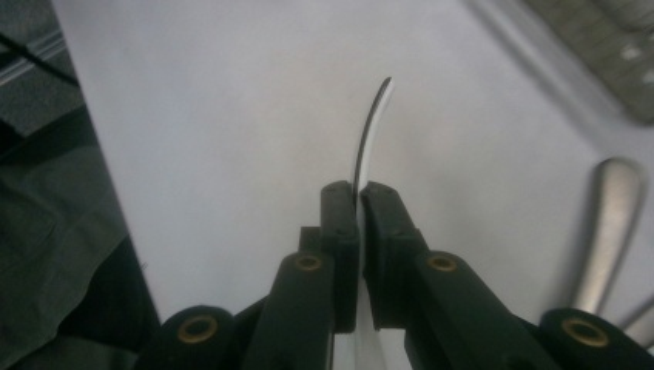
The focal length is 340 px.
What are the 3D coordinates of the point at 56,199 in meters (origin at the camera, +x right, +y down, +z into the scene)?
(-0.196, 0.011, 0.242)

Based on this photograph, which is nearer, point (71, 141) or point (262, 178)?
point (262, 178)

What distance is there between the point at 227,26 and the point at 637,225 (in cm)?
24.3

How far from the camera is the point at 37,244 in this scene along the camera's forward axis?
216mm

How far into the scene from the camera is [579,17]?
0.16 m

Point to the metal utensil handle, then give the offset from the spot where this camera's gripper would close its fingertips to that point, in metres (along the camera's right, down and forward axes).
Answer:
(613, 224), offset (0.122, 0.011, 0.039)

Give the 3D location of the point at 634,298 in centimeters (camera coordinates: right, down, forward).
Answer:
(13.2, 4.9, 14.3)

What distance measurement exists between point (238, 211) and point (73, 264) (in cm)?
12.2

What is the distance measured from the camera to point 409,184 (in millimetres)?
169

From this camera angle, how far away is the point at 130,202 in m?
0.19

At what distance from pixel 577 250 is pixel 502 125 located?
0.222 ft

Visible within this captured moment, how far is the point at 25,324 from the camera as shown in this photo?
0.19 metres

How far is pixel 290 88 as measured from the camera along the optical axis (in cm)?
19.3

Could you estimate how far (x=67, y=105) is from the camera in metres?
0.94

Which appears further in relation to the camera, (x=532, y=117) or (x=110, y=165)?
(x=110, y=165)

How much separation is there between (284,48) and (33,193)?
215mm

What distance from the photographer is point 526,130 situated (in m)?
0.17
